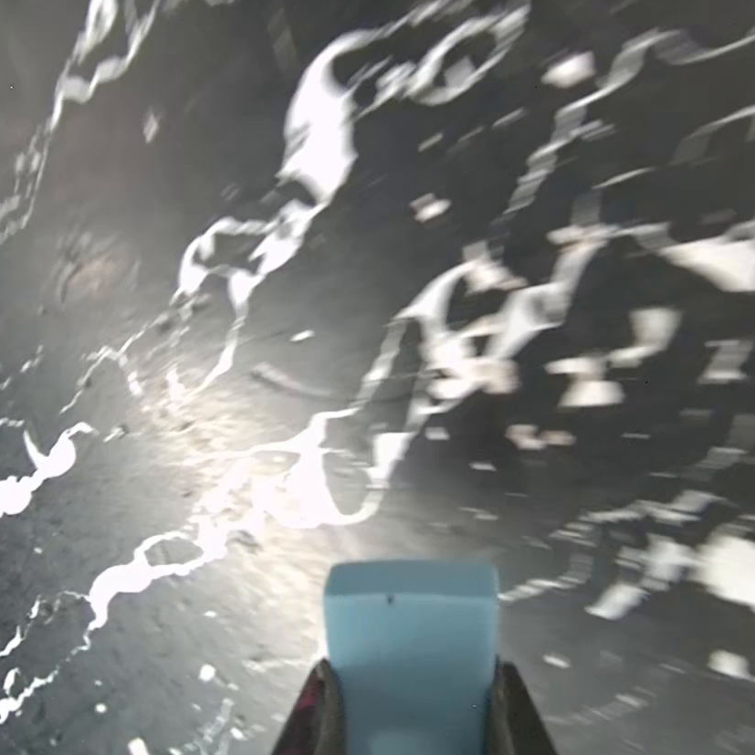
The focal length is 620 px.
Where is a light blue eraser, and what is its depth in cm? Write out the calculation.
Location: (406, 610)
Edges: (345, 713), (486, 718)
Size in the image = √((486 - 345)² + (718 - 713)²) = 141 px
Physical size ≈ 1.9 cm
Depth = focal length · physical size / size in the image = 620 · 1.9 / 141 = 8.4 cm
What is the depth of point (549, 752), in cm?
7.5
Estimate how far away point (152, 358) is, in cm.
14.9
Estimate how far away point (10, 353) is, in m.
0.150
